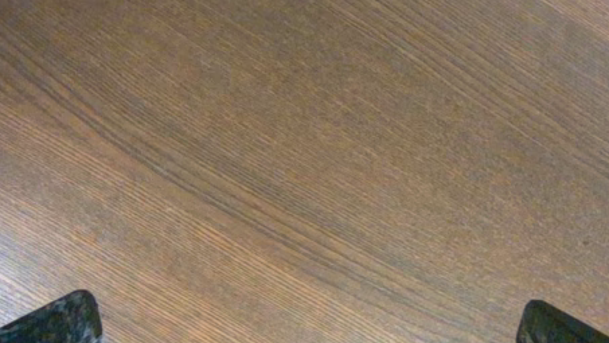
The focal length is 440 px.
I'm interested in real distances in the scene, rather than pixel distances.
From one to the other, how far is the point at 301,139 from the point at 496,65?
16.1 centimetres

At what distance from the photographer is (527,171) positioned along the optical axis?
322mm

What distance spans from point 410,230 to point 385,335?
7.5 cm

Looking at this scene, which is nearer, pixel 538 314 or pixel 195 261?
pixel 538 314

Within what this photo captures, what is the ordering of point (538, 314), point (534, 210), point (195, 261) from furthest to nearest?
point (534, 210), point (195, 261), point (538, 314)

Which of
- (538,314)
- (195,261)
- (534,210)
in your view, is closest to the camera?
(538,314)

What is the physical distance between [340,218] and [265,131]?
81 mm

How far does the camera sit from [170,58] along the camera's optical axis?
0.308m

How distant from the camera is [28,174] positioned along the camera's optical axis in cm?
29.3

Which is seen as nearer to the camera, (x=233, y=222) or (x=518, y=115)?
(x=233, y=222)

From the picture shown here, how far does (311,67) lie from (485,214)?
0.547 feet

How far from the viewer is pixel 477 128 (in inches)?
12.68

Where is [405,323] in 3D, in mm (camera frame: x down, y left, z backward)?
(106, -71, -304)

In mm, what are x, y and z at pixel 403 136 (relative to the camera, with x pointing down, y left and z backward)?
(-26, -73, -317)

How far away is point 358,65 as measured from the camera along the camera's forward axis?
1.046 ft

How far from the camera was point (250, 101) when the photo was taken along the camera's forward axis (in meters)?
0.310

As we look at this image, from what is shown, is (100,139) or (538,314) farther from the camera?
(100,139)

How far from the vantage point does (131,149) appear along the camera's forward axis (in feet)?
0.983

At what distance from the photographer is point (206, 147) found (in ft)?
0.997

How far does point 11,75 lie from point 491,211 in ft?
1.144

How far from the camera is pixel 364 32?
1.055 ft

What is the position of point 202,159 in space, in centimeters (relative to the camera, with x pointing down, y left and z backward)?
(-0.8, 7.0, -30.3)

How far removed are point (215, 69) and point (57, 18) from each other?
11.4cm
